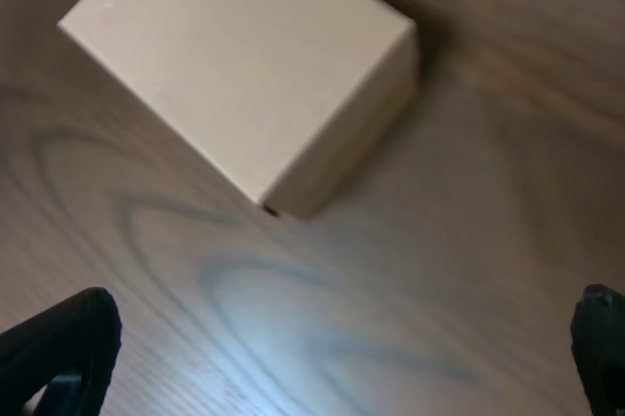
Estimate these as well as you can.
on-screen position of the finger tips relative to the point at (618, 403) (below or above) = Above.
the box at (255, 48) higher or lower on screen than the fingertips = Higher.
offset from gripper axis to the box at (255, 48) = 0.051 m left, 0.012 m up.
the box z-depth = 0.277 m.
